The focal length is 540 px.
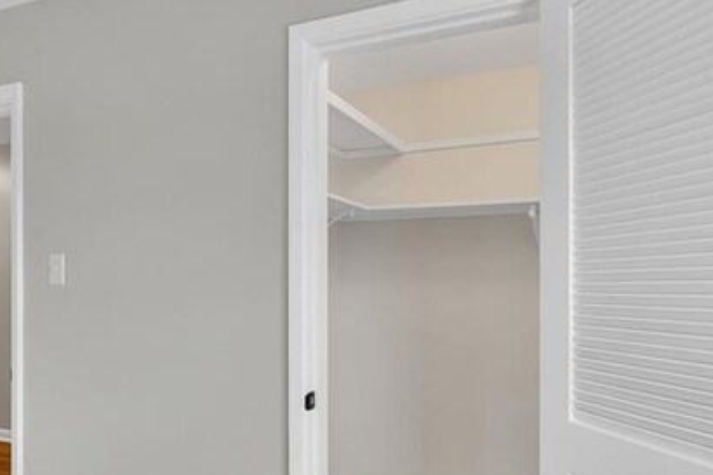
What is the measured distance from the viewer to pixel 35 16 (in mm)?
2334

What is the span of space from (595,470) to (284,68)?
143 cm

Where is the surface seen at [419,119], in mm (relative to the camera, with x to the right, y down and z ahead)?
(348, -619, 2892)

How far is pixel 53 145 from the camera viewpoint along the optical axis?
2232 mm

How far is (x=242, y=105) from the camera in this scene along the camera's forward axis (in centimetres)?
184

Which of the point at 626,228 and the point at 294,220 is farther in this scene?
the point at 294,220

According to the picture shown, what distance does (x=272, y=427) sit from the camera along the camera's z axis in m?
1.70

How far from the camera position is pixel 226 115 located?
73.4 inches

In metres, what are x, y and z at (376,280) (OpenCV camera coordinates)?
(0.12, 0.24, 2.92)

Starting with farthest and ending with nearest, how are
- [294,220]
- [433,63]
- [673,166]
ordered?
[433,63]
[294,220]
[673,166]

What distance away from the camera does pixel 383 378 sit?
2886 mm

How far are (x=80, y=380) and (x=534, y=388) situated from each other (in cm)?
192

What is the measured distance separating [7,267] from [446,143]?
375 centimetres

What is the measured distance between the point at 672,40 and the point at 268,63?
120 cm

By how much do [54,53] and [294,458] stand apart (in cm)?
177

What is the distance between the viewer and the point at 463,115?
2.78 m

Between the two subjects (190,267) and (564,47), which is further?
(190,267)

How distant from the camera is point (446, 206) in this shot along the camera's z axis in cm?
247

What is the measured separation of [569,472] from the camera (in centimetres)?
115

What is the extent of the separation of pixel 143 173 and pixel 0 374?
3511 mm

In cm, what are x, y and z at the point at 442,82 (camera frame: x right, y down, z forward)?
(46, -80, 285)

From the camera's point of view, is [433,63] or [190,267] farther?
[433,63]

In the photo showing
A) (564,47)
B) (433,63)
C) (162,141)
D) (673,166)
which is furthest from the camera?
(433,63)
